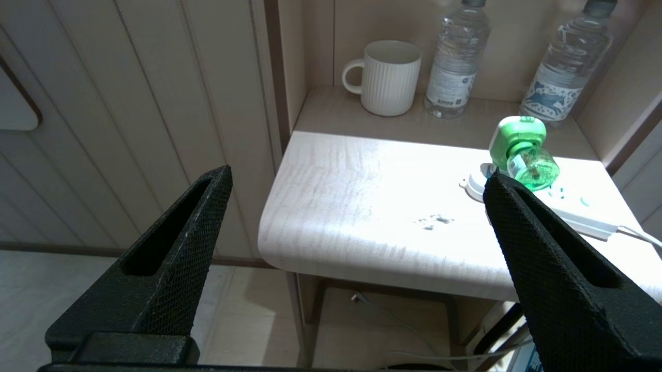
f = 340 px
How far away does the spot at pixel [386, 263] sit from the point where this was shot? I need it in inches. Digits only.
13.7
distance from camera to the spot at pixel [395, 263]? I need it in inches. Digits only.
13.6
Determine the distance from the spot at pixel [395, 263] to the spot at pixel [386, 263]. I need it in inches. Digits only.
0.4
Depth to the spot at pixel [290, 251], please. I need it in inches. Digits only.
14.1
